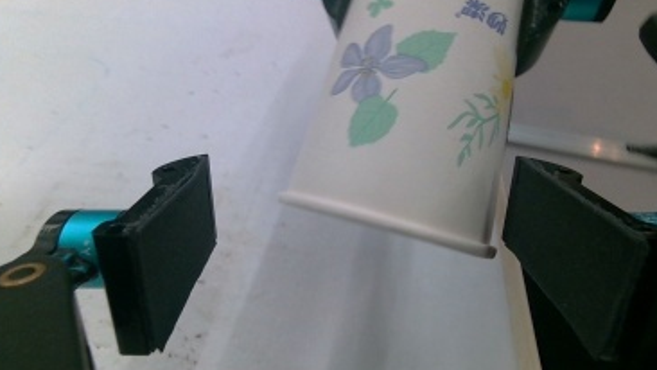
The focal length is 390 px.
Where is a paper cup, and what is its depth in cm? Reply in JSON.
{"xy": [397, 171], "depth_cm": 9.6}
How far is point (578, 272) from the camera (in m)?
0.077
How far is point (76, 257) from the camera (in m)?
0.074
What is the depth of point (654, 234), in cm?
6.5
